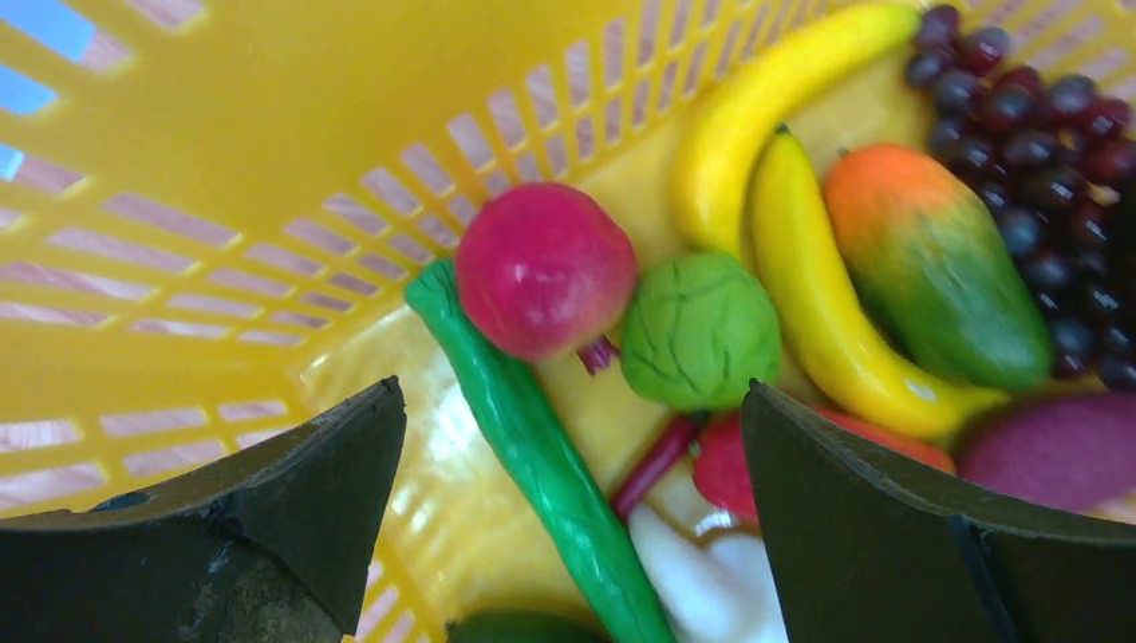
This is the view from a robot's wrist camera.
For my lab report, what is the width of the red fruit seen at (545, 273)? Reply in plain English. I'd say 7.0 cm.
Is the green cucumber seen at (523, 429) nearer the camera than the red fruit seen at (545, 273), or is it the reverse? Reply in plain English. The red fruit is nearer.
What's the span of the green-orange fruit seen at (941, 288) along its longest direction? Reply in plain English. Around 11.2 cm long.
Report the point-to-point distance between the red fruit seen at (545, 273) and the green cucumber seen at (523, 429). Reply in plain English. 7.7 cm or so.
